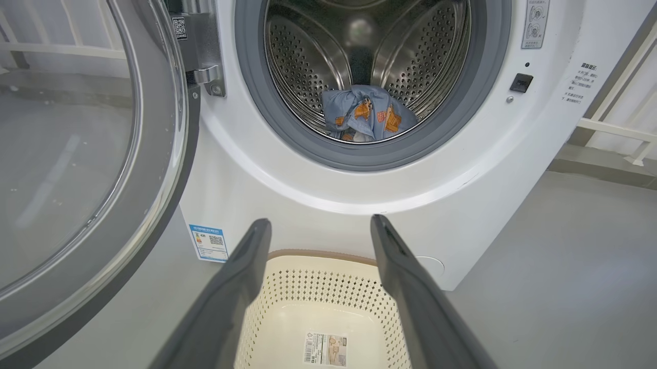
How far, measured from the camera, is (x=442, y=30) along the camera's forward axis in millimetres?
518

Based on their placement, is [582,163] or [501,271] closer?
[501,271]

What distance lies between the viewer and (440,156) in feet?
1.201

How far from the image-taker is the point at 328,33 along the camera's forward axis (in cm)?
58.0

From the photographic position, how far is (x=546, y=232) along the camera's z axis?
75.9 cm

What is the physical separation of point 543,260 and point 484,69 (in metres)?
0.655

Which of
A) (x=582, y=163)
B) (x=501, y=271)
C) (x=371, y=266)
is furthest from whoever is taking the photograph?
(x=582, y=163)

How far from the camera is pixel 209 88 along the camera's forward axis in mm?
320

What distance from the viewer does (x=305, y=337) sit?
45.7 centimetres

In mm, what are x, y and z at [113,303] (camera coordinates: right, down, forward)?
(-408, 244, 466)

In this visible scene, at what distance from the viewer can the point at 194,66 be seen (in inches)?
10.79

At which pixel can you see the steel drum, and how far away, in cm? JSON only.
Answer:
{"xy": [308, 61], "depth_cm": 59.2}

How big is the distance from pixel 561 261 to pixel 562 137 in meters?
0.571

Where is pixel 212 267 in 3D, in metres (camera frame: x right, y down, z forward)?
(-0.250, 0.200, 0.551)

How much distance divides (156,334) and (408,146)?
0.538 m

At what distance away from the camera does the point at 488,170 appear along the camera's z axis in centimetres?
35.5

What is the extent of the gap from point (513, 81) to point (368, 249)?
34.2 cm

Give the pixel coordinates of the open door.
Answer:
[77,164]
